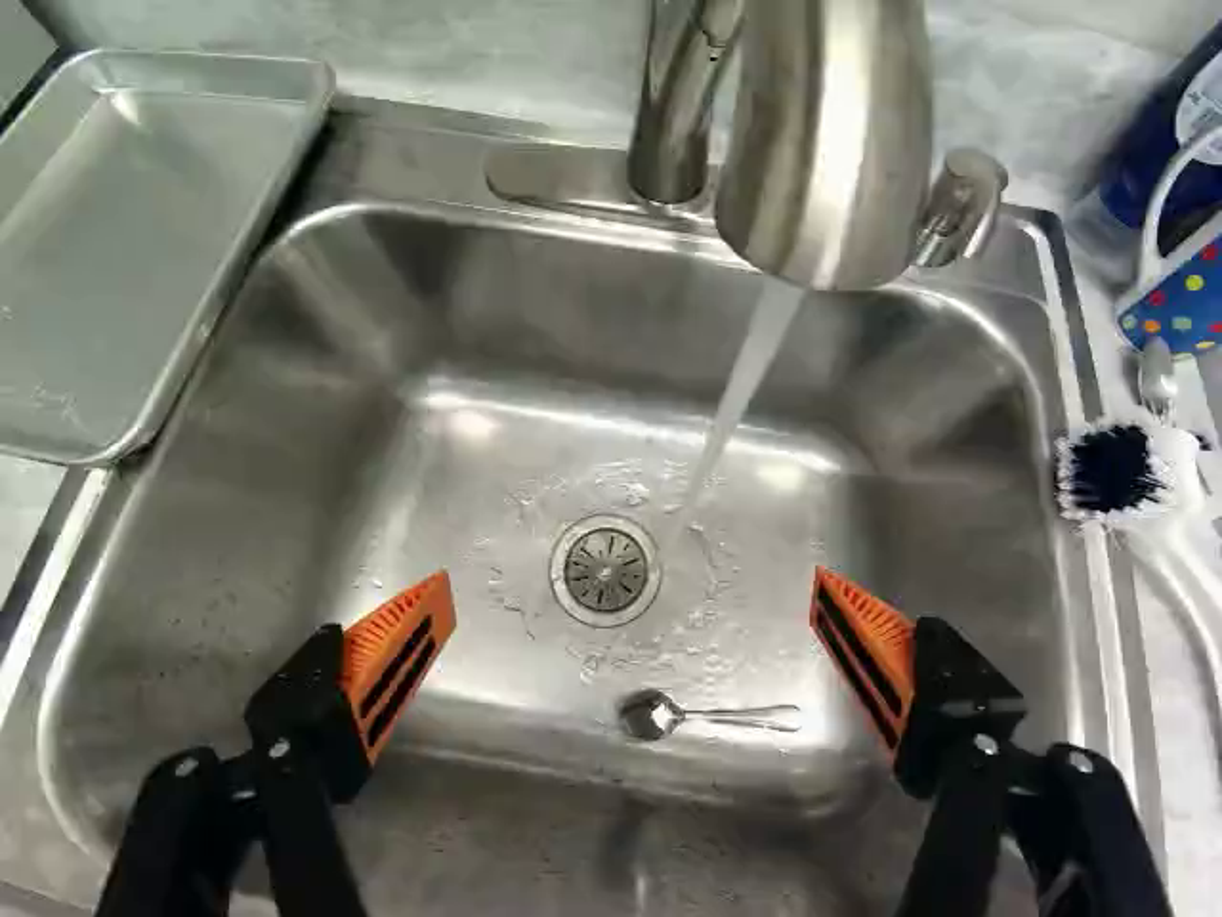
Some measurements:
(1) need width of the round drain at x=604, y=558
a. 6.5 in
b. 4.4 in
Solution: b.
